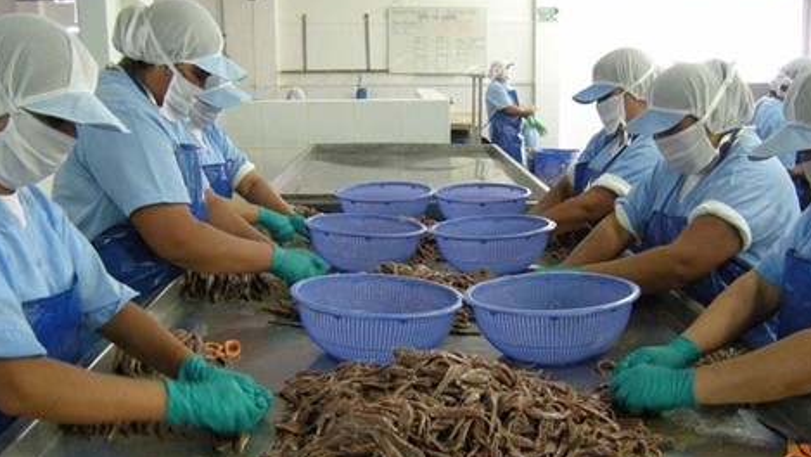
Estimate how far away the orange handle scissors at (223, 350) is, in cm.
234.4
